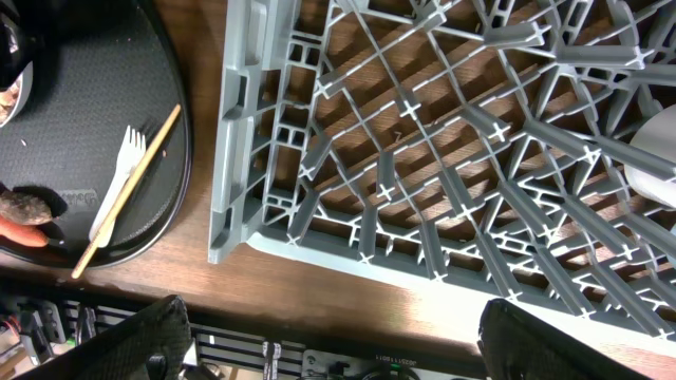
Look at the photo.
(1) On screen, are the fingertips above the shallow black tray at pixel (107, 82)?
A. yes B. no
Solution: B
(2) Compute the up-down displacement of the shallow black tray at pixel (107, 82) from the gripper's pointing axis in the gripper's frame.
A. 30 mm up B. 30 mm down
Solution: A
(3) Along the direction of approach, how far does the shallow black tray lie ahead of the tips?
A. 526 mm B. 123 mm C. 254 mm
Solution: C
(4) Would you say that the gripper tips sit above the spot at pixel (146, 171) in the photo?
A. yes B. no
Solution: B
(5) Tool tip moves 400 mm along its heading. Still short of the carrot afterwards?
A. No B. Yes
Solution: A
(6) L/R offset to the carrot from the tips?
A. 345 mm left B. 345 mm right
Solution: A
